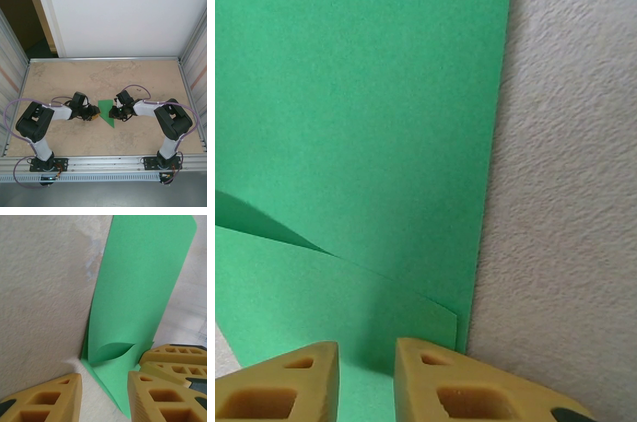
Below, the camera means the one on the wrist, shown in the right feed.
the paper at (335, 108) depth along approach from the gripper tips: 0.8 inches
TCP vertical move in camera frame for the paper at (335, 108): up
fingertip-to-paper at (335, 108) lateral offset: left 0.3 inches
